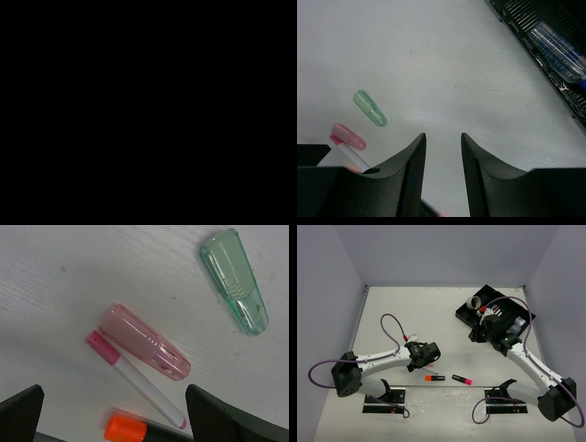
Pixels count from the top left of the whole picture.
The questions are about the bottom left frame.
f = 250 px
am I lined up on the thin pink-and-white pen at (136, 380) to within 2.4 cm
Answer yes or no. No
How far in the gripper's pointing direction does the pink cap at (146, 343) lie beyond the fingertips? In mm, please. 58 mm
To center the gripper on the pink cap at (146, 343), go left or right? Right
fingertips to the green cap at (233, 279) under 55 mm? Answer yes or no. No
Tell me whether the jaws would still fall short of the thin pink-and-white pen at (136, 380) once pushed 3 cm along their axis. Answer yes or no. Yes
